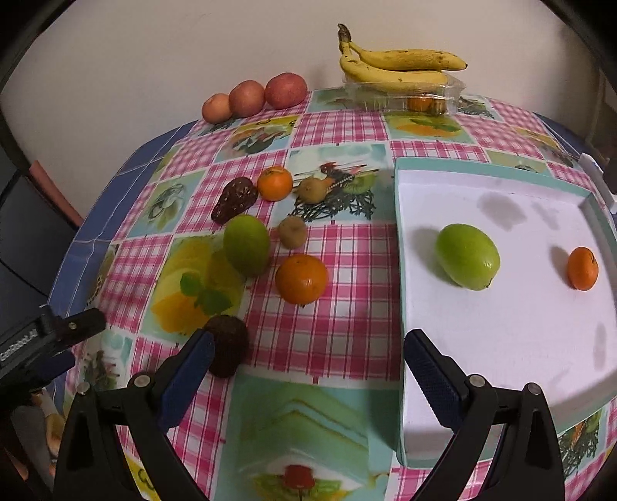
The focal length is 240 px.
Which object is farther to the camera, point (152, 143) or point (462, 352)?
point (152, 143)

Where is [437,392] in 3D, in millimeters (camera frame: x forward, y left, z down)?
(70, -49, 48)

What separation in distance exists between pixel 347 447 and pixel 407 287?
0.380ft

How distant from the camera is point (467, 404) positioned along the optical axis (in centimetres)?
5.4

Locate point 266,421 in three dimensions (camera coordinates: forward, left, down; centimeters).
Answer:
(13.1, 2.8, 10.5)

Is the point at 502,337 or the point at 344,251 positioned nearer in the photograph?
the point at 502,337

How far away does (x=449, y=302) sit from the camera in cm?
14.3

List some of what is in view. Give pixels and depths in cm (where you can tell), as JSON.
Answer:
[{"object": "clear plastic box", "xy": [405, 96]}, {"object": "green fruit", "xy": [467, 256], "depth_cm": 12.3}, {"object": "small orange", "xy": [582, 268]}, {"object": "white tray", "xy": [501, 347], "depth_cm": 11.5}]

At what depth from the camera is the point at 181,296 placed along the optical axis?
200mm

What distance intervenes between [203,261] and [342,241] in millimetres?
133

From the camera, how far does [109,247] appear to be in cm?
28.6

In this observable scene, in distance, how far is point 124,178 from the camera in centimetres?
43.1

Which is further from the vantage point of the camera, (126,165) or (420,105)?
(126,165)

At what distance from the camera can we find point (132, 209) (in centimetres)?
32.2

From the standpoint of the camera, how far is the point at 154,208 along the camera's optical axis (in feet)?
0.972

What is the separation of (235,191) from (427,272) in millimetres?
186

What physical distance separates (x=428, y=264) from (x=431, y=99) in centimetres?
27.2

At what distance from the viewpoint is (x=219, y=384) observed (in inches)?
5.93
